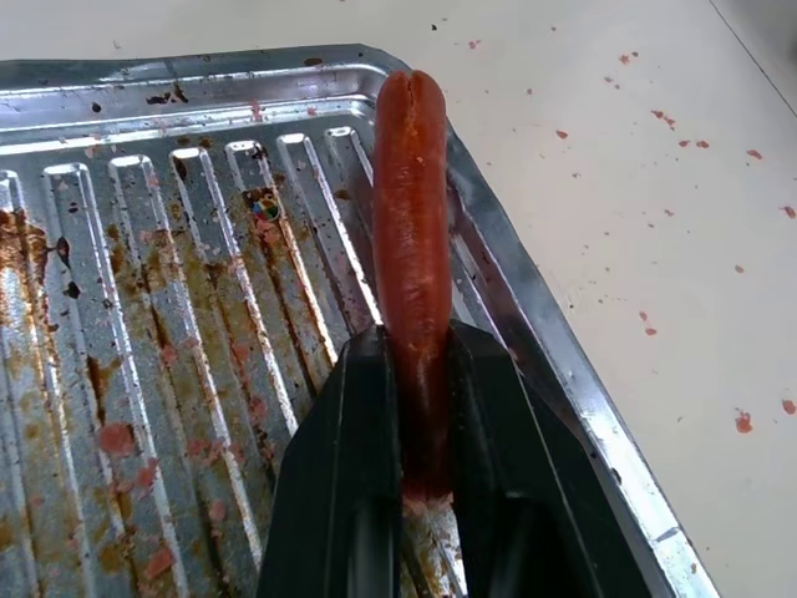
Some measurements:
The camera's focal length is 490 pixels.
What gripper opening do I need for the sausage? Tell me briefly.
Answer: About 0.6 inches across.
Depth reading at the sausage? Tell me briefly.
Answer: Maybe 3.8 inches.
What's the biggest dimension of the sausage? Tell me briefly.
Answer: Roughly 3.5 inches.
